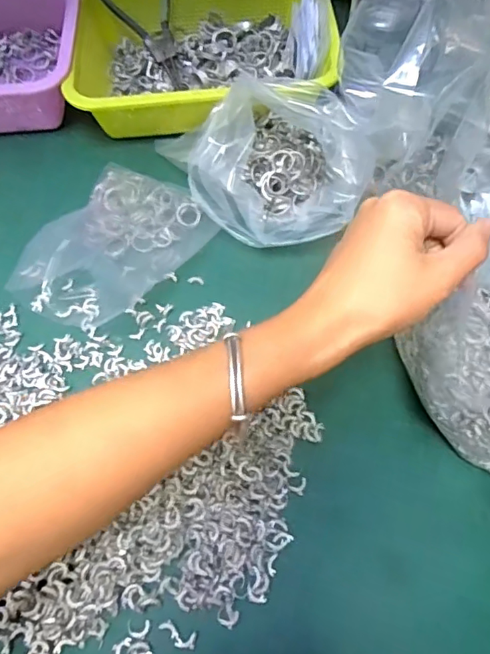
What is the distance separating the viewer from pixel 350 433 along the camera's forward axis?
40.6 cm

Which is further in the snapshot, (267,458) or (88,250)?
(88,250)

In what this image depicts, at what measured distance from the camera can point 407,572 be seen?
36.6 centimetres

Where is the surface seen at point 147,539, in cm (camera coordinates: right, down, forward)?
(-6.8, 14.7, 37.1)

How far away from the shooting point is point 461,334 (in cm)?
35.2

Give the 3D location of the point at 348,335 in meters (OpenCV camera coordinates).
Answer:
(0.050, 0.004, 0.261)

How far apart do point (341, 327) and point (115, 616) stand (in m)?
0.250

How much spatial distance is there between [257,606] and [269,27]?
0.558 metres

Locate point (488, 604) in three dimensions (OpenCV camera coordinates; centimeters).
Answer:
(15.5, 17.6, 35.0)

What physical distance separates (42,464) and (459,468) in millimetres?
293

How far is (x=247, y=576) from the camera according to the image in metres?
0.363

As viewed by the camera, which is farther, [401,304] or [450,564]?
[450,564]

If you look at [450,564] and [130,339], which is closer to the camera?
[450,564]

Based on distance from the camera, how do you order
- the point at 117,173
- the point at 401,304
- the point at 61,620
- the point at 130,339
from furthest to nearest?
the point at 117,173 > the point at 130,339 > the point at 61,620 > the point at 401,304

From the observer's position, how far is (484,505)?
37.9cm

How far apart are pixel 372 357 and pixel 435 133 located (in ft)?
0.697

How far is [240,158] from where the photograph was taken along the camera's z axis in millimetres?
412

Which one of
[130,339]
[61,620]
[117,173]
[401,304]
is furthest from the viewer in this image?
[117,173]

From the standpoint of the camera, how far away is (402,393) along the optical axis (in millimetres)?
415

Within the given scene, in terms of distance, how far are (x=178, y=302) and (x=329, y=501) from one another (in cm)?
20.4

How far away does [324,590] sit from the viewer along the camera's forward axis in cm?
36.5

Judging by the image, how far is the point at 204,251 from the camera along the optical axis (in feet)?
1.551

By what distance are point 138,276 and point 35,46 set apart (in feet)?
1.119
